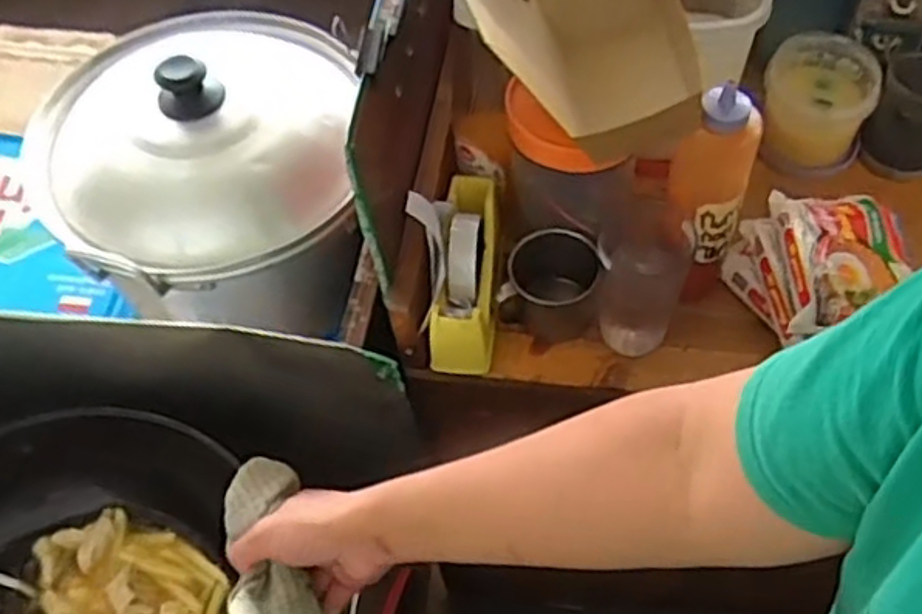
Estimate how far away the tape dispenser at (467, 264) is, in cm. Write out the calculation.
Endpoints: (468, 176), (459, 377)
Real size ~ 18.8 cm
Apparent size = sqrt((468 - 459)**2 + (377 - 176)**2) = 201 px
Focal length ~ 870 px
Depth = focal length * real size / apparent size = 870 * 18.8 / 201 = 81.4 cm
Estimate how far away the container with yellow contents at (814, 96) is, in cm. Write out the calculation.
Endpoints: (821, 33), (821, 176)
Real size ~ 15.3 cm
Apparent size = 176 - 33 = 143 px
Depth = focal length * real size / apparent size = 870 * 15.3 / 143 = 93.1 cm
